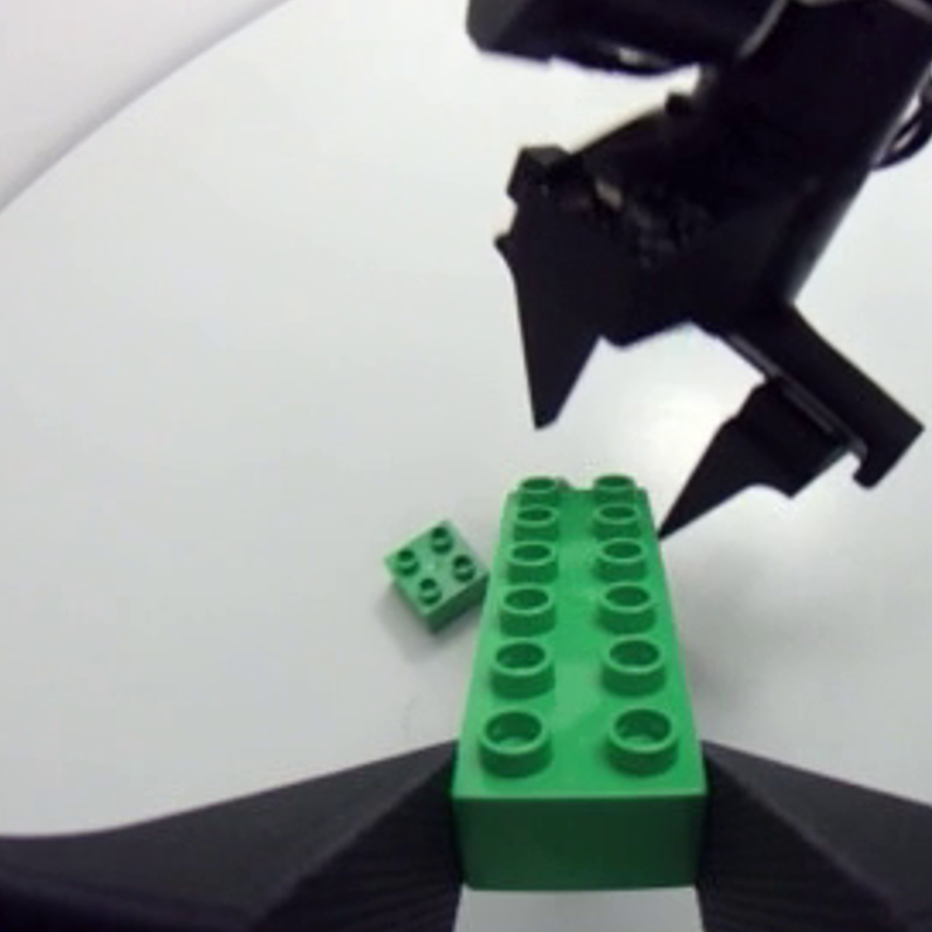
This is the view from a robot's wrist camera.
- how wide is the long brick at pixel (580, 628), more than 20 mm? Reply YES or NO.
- YES
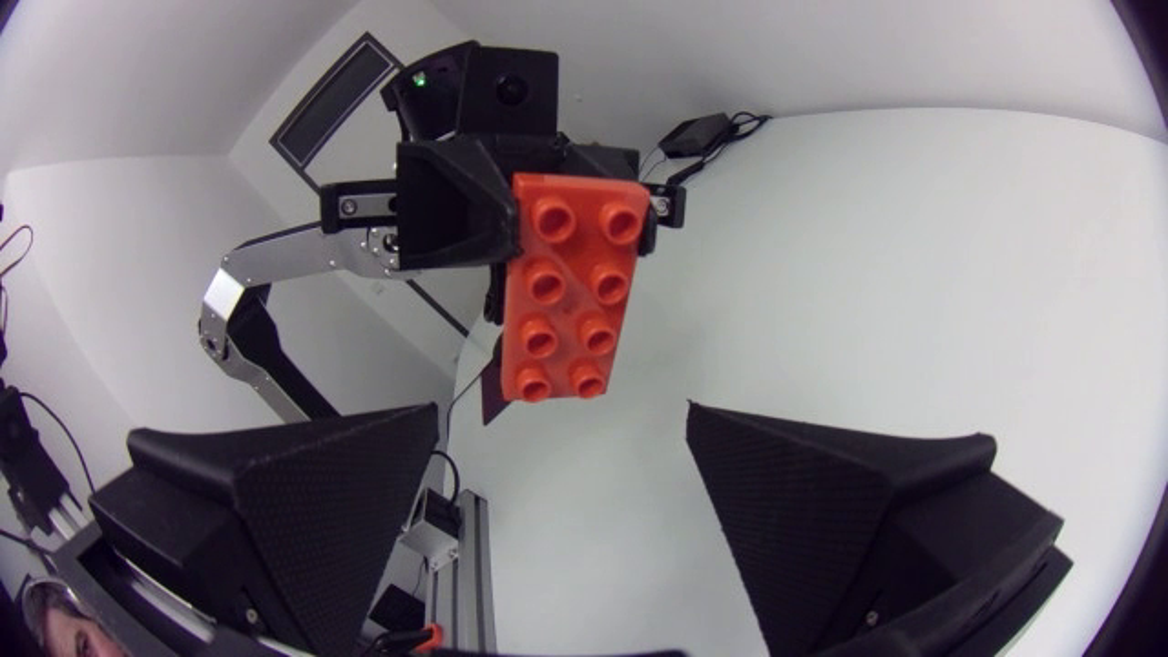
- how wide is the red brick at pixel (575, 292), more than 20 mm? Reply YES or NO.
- YES
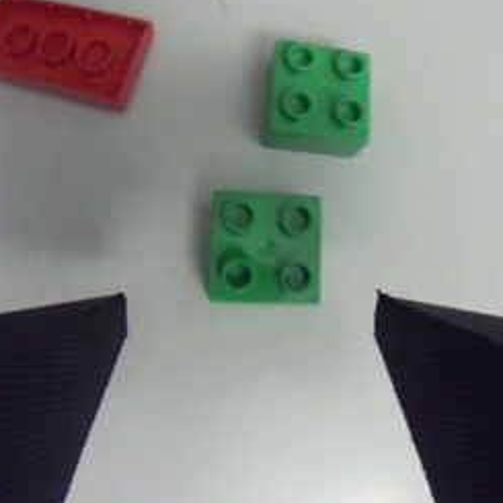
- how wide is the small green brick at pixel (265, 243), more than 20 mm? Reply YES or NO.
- YES
